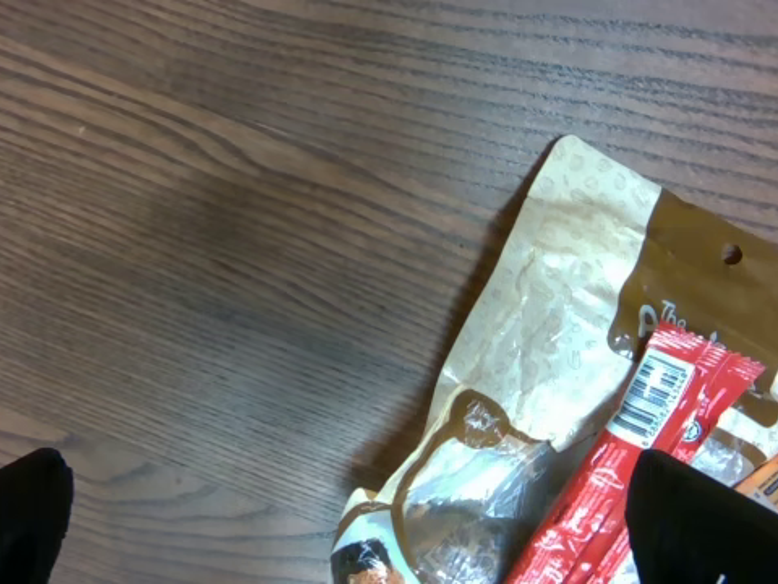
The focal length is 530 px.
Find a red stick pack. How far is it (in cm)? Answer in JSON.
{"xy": [692, 375], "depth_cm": 17.2}
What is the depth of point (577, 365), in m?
0.185
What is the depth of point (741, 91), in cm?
18.1
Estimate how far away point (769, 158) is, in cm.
18.6
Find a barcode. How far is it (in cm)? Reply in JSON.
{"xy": [657, 386], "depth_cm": 17.4}
